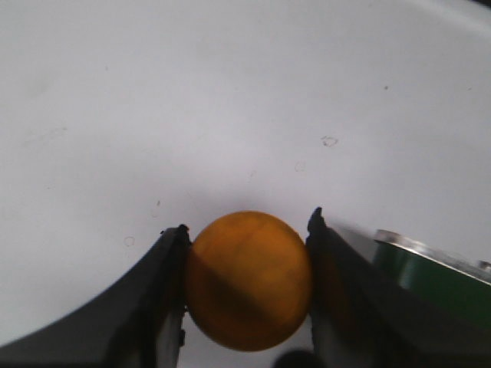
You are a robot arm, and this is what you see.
The yellow button is roughly 3.7 cm across.
The camera depth at the white table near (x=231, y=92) is 22.3 cm.
In camera coordinates, the yellow button has a depth of 10.8 cm.
